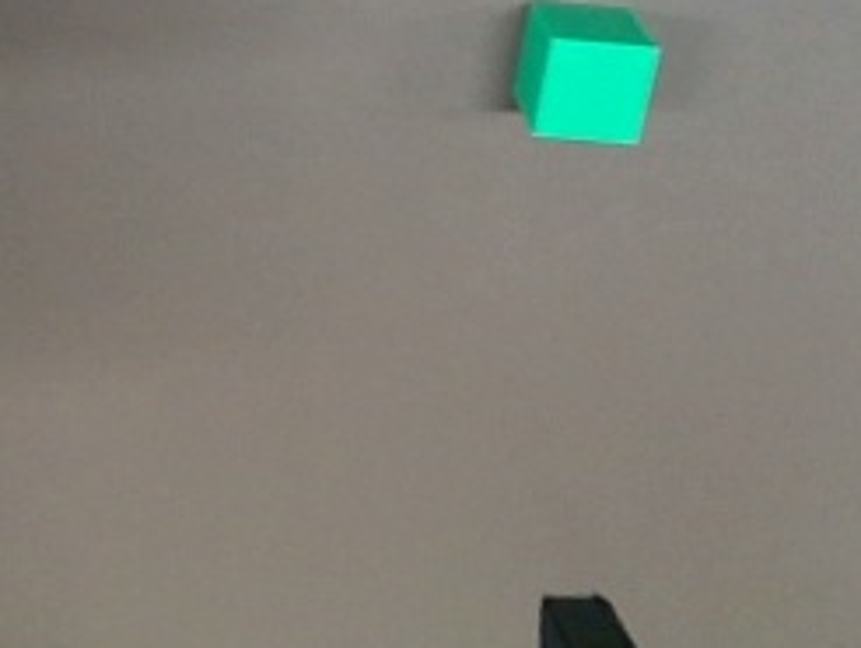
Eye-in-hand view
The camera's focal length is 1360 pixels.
<question>distance from camera to the green cube?</question>
<answer>Estimated at 43.2 centimetres.</answer>
<question>How wide do my fingers need to spread to hold the green cube?</question>
<answer>Close to 4.3 centimetres.</answer>
